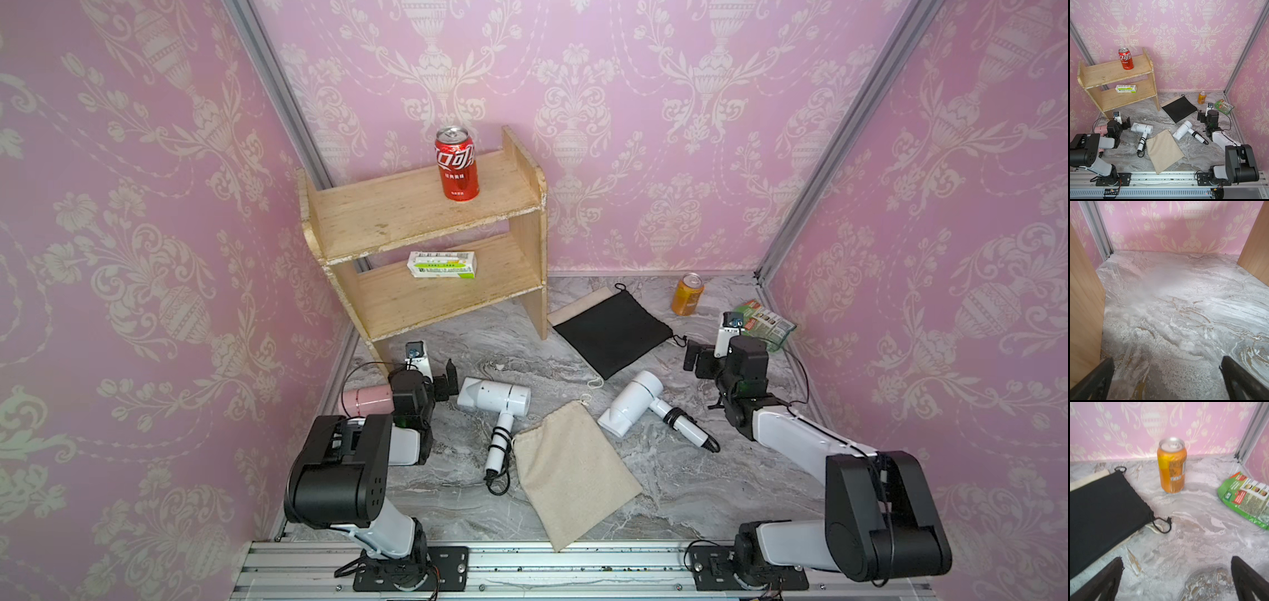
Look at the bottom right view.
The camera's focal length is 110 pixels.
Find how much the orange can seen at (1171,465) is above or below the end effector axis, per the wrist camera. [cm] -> Looks like 4.4 centimeters up.
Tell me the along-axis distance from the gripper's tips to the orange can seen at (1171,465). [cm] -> About 17.2 centimeters.
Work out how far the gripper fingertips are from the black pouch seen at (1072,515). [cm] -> I estimate 26.9 centimeters.
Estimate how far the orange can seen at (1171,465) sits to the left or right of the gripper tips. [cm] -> From here, 0.8 centimeters to the left.
